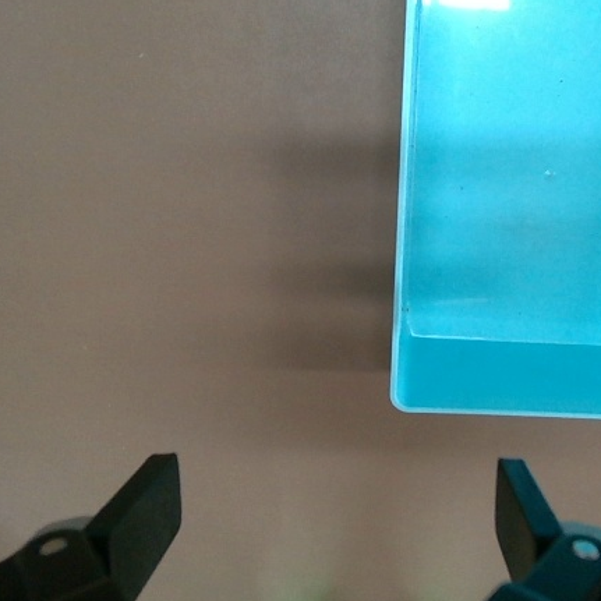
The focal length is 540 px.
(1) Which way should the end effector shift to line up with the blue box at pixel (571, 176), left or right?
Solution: Right
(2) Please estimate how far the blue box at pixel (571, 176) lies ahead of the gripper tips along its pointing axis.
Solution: 10.9 inches
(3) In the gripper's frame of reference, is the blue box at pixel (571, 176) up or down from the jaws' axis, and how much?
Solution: 4.2 inches up
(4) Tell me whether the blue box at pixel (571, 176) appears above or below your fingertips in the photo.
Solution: Above
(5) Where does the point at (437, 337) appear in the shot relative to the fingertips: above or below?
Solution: Above
